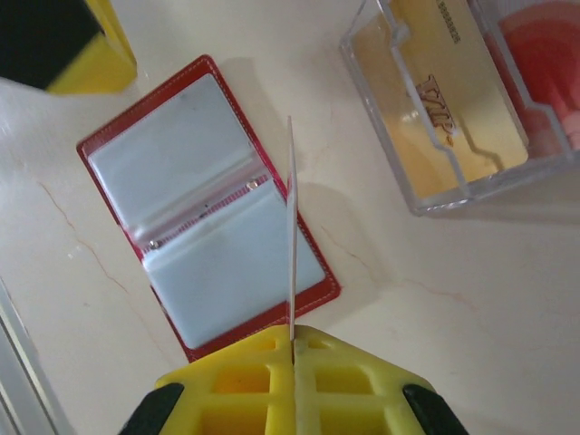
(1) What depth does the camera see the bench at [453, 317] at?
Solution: 18.9 cm
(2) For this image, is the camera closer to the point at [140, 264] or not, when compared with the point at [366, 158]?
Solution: no
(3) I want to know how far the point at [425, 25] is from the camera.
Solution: 15.1 cm
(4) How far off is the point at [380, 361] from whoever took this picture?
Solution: 7.2 cm
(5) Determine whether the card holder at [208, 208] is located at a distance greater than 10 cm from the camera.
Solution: yes
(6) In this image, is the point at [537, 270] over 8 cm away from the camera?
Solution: yes
